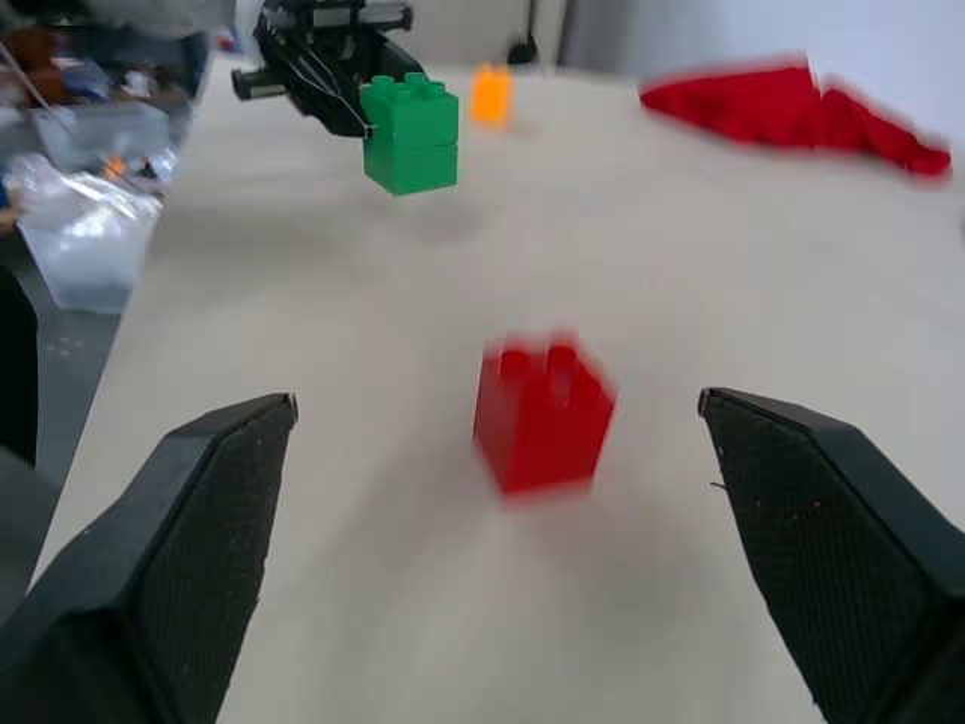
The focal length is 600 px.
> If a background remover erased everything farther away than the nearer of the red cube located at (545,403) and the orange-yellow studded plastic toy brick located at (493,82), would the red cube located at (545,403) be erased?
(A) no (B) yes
A
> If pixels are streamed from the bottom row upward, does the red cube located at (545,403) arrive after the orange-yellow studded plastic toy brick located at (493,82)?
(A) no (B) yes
A
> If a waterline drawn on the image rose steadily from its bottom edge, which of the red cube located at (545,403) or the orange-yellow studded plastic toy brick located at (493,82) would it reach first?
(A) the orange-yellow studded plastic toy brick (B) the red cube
B
